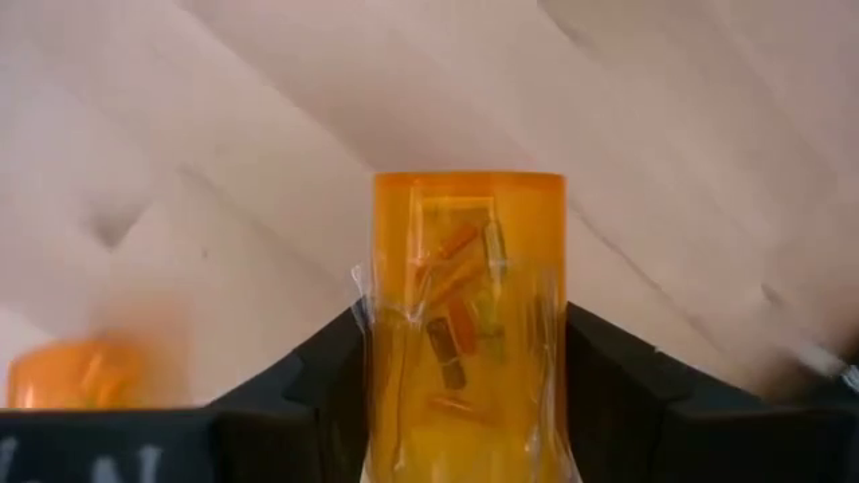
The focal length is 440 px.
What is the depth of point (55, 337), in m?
0.182
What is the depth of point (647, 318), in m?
0.201
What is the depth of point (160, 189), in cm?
17.2
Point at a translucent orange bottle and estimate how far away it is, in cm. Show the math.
Location: (466, 361)
Endpoints: (372, 327), (563, 327)
Span in the image = 563 - 372 = 191 px
Physical span ~ 4.0 cm
Distance from the camera = focal length * physical span / span in the image = 440 * 4.0 / 191 = 9.2 cm
